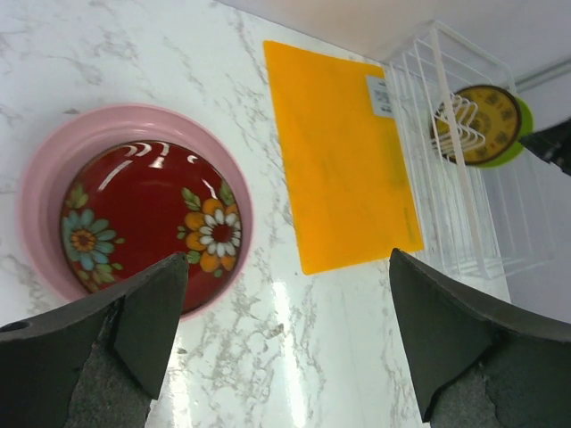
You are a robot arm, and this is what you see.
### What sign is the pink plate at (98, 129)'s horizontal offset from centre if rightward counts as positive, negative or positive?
Negative

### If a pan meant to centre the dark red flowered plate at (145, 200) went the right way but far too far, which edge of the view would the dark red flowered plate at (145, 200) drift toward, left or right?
Right

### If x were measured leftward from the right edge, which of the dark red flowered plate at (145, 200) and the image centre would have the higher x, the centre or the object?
The object

